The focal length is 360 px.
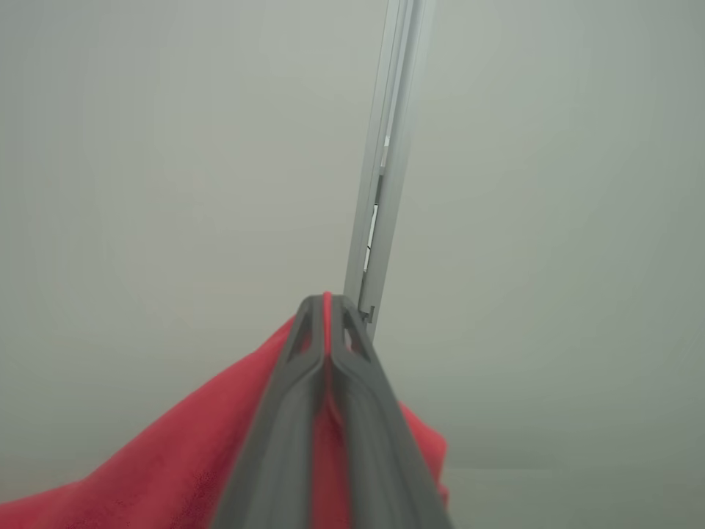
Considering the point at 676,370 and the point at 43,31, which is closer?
the point at 43,31

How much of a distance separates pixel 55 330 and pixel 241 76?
52.4cm

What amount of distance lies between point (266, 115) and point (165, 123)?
0.156 metres

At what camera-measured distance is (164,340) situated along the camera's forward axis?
2.002 ft

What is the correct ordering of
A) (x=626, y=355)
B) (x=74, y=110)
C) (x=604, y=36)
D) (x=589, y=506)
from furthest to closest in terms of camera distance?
(x=626, y=355) → (x=604, y=36) → (x=74, y=110) → (x=589, y=506)

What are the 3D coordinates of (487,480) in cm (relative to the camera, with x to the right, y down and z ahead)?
(18.1, 28.9, 46.9)

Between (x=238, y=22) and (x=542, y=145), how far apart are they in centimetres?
54.7

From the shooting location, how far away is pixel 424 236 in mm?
670

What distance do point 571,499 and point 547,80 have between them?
0.645 metres

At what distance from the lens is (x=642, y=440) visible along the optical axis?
831mm

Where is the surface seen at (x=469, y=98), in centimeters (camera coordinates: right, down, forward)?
(19.9, -28.1, 62.6)

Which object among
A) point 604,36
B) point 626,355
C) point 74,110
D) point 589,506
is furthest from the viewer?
point 626,355

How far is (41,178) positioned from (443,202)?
66.2 centimetres

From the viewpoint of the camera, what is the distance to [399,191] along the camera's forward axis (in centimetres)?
64.9

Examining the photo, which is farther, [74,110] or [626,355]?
[626,355]

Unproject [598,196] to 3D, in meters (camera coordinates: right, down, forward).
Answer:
(0.466, -0.129, 0.696)

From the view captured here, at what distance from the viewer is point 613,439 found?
819mm

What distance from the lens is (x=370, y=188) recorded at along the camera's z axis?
637 millimetres

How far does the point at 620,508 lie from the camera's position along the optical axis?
439 millimetres

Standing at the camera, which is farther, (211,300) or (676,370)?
(676,370)

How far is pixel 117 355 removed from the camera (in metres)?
0.598

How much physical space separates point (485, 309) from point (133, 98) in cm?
71.2

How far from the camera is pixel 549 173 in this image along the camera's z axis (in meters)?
0.676
